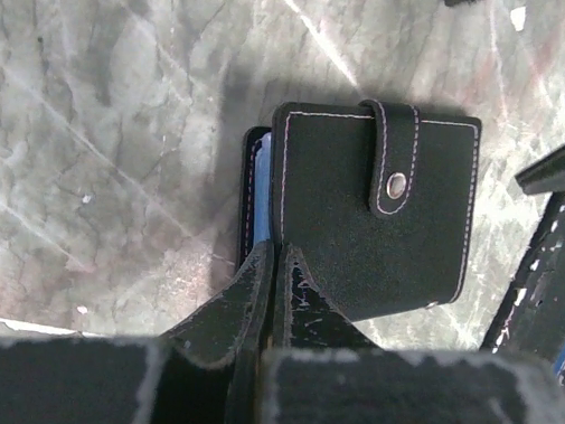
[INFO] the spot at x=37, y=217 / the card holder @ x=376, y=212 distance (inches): 4.2
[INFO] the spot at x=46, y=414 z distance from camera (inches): 1.3
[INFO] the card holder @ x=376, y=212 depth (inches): 6.5
